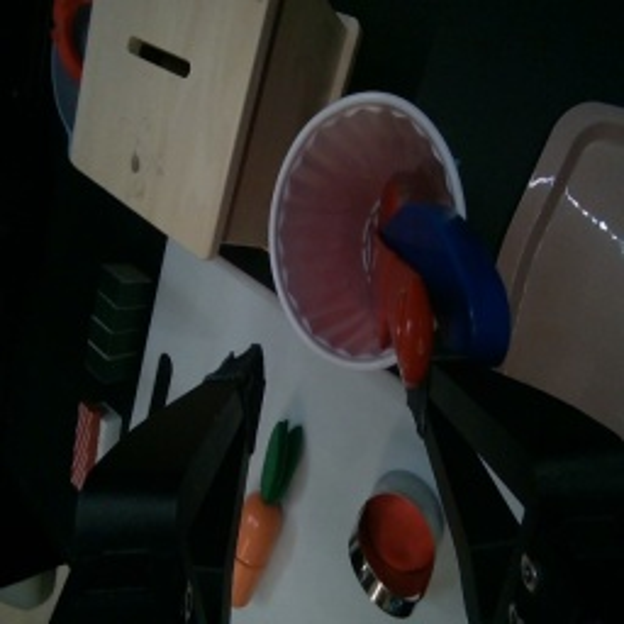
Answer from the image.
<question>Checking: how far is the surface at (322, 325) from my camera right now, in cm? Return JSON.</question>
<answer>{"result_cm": 22.3}</answer>
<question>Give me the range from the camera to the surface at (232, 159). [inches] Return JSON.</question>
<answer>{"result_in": 8.9}</answer>
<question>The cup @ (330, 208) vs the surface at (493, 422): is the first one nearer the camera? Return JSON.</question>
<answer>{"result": false}</answer>
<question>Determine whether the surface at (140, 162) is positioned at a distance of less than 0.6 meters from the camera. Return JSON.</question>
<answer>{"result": true}</answer>
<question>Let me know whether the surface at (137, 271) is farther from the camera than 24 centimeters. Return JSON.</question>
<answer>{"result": true}</answer>
